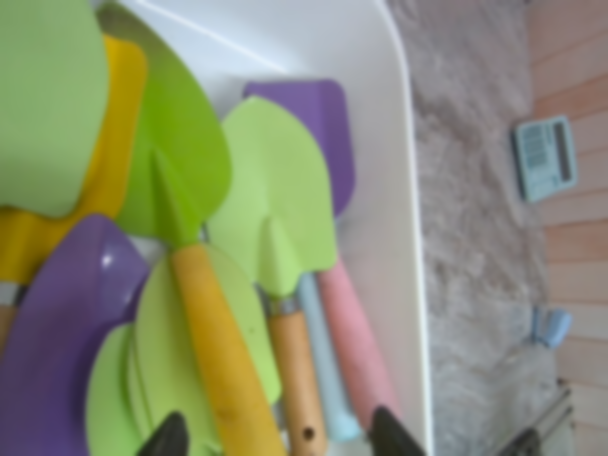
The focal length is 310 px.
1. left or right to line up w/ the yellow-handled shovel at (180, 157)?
left
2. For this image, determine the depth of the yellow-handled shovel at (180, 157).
~15.5 centimetres
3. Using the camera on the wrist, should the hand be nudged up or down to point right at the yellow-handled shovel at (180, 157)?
up
